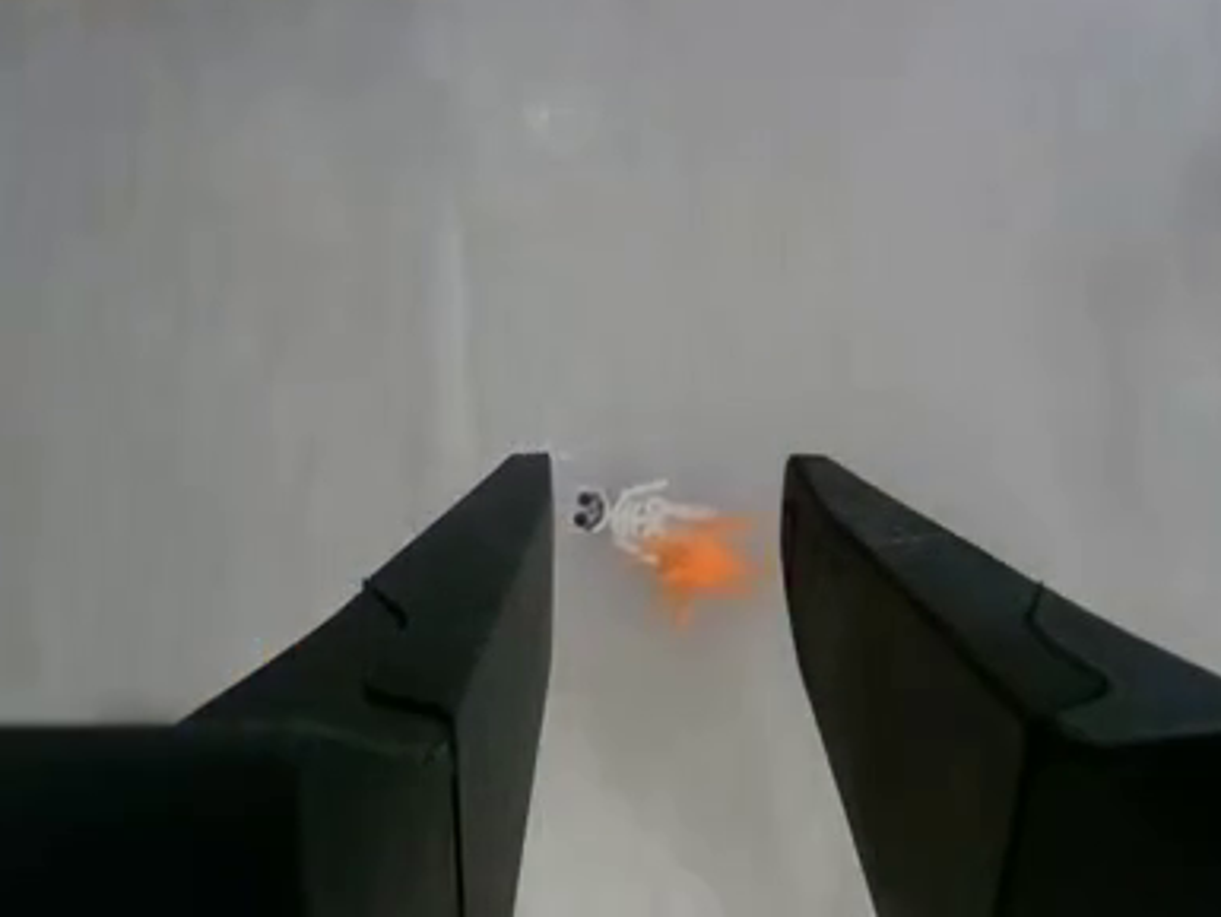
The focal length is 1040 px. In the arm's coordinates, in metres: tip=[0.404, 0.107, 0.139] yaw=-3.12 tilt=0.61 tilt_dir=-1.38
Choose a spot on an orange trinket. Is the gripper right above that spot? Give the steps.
Orange trinket: pixel (667, 547)
Going straight down, the gripper lands at: (704, 556)
Error right in the picture ≈ -0.008 m
Error up in the picture ≈ 0.002 m
Picture right, in the arm's axes = (cos(yaw), sin(yaw)) = (cos(-3.12), sin(-3.12)) = (-1.000, -0.022)
Picture up, in the arm's axes = (-sin(yaw), cos(yaw)) = (0.022, -1.000)
Move = error right × picture right + error up × picture up = -0.008 × (-1.000, -0.022) + 0.002 × (0.022, -1.000) = (0.008, -0.002) m
Target = tip + move = (0.404, 0.107) + (0.008, -0.002) = (0.412, 0.105) m
Length of the move = √(0.008² + (-0.002)²) = 0.008 m
Lined up (within 0.02 m)? 0.008 < 0.02, so yes
